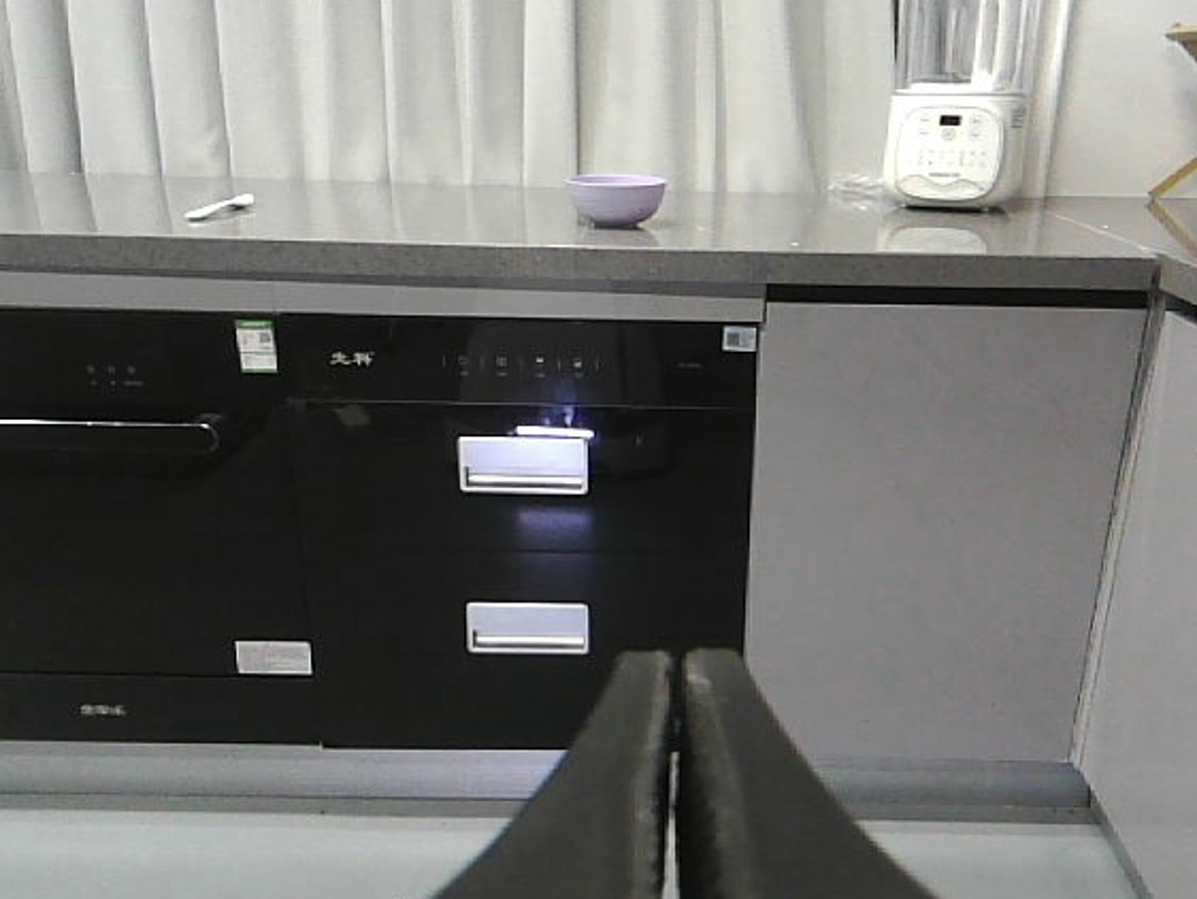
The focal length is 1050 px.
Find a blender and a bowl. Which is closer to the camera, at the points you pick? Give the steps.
Blender: at (970, 96), depth ≈ 151.6 cm
Bowl: at (614, 197), depth ≈ 132.3 cm
Comparison: 132.3 < 151.6
Closer to the camera: bowl
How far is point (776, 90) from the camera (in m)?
1.762
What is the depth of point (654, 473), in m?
1.347
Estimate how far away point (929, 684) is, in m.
1.459
